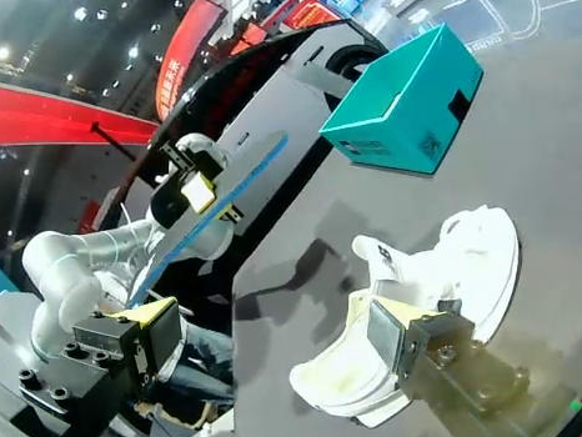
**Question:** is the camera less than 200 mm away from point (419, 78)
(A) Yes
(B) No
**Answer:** B

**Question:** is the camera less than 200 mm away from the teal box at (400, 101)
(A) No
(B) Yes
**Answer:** A

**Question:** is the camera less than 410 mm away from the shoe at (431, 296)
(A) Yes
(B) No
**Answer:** A

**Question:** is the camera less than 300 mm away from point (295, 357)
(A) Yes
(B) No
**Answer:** B

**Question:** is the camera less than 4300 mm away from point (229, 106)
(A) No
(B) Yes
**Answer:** B

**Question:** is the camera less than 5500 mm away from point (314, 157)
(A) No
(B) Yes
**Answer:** B

